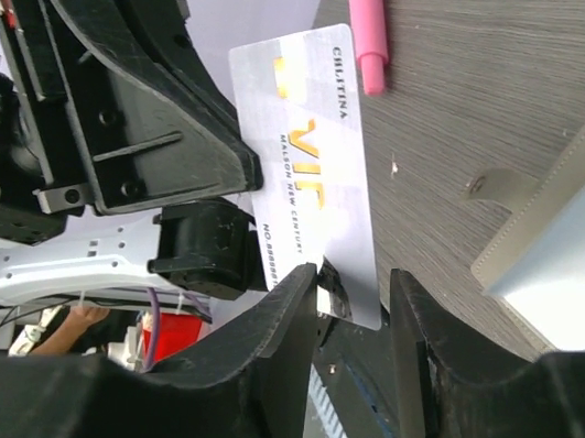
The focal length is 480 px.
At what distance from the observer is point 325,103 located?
13.1 centimetres

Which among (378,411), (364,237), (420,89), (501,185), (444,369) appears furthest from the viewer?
(420,89)

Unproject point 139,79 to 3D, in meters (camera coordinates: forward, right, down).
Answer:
(0.178, -0.053, -0.049)

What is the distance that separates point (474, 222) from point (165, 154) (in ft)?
0.67

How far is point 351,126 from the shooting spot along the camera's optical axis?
0.414 ft

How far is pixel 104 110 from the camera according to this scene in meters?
0.20

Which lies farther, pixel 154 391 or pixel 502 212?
pixel 502 212

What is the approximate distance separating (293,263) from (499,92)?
0.22 m

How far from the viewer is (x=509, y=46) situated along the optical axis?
0.985 ft

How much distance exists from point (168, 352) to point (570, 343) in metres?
0.77

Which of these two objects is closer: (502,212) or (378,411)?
(502,212)

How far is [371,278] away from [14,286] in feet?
1.45

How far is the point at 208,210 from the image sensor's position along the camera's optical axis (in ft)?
1.49

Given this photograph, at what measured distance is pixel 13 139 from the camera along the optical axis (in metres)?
0.28

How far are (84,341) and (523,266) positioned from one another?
1.36m

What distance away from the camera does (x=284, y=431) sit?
0.09 metres

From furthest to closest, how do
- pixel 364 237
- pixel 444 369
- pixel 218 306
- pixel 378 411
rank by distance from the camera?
pixel 218 306
pixel 378 411
pixel 364 237
pixel 444 369

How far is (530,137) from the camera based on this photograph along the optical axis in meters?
0.27

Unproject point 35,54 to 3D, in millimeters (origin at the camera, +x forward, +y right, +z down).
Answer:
(197, -97, -63)

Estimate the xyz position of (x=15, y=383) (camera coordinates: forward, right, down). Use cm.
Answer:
(3.5, -1.9, 1.1)

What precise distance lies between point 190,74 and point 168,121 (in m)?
0.02

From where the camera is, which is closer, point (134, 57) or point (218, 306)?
point (134, 57)

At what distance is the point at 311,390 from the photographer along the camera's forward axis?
18.21 inches
